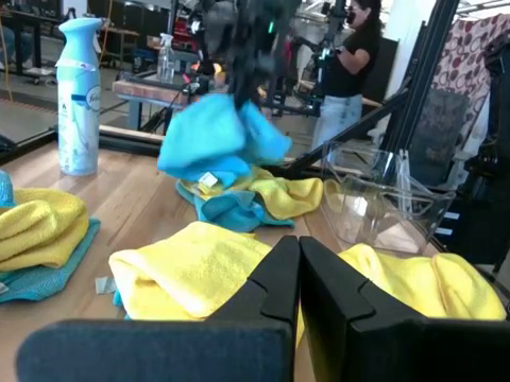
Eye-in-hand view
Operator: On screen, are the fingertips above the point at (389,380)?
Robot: Yes.
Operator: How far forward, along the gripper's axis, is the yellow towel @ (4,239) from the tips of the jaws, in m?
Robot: 0.176 meters.
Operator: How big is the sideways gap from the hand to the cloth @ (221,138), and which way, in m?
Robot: 0.083 meters to the left.
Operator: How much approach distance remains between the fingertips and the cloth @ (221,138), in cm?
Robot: 40.8 centimeters.
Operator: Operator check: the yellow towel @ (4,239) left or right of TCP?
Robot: Left.
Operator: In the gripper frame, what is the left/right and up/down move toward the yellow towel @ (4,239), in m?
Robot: 0.249 meters to the left; 0.087 meters down.
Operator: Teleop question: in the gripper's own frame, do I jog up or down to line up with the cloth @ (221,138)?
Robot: Down.
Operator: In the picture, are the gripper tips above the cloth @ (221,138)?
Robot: No.
